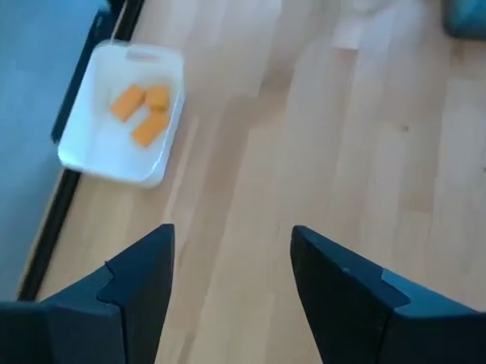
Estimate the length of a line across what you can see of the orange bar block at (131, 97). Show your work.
Physical size ≈ 6.4 cm
Edge pixels: (115, 116), (141, 88)
Size in the image = sqrt((141 - 115)^2 + (116 - 88)^2) = 38 px
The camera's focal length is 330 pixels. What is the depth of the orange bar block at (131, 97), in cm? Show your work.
Depth = focal length * physical size / size in the image = 330 * 6.4 / 38 = 55.6 cm
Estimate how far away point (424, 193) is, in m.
0.475
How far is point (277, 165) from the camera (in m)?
0.507
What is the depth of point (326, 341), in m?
0.082
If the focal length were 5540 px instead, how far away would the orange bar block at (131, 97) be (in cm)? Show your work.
Depth = focal length * physical size / size in the image = 5540 * 6.4 / 38 = 933.1 cm
